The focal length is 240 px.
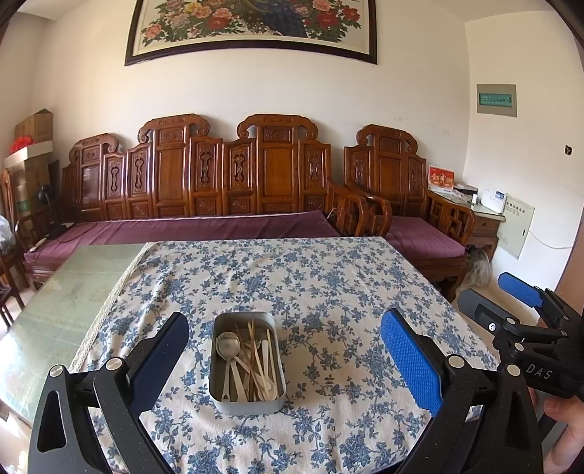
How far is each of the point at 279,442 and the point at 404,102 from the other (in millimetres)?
2008

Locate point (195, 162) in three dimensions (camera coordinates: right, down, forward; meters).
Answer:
(-0.616, -0.485, 1.392)

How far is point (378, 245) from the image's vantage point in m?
0.916

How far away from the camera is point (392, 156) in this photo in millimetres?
1563

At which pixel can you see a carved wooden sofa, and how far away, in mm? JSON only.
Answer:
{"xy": [208, 176], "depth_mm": 1422}

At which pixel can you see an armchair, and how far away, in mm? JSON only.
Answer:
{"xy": [402, 199], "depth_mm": 1629}

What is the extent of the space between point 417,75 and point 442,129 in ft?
1.654

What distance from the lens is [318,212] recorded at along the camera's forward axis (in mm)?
1519

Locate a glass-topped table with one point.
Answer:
(65,292)

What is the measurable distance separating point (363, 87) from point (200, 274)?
159.3cm

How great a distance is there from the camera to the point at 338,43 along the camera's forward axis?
4.049ft

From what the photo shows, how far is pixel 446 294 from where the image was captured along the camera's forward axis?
1302 millimetres

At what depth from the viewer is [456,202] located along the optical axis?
1364 millimetres

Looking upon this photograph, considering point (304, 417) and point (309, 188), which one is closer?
point (304, 417)

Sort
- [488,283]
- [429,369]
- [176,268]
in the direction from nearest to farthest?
[429,369] < [176,268] < [488,283]

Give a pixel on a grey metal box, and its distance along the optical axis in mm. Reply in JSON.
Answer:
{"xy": [247, 402], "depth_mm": 284}

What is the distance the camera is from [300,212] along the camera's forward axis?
1.557m

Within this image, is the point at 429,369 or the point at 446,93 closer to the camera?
the point at 429,369

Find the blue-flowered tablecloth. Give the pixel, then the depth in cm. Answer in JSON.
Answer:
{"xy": [325, 284], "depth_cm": 66.4}

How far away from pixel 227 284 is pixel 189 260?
19.6 centimetres

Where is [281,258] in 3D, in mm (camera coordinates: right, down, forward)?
(-33, 72, 789)

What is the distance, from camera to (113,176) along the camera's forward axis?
1303mm
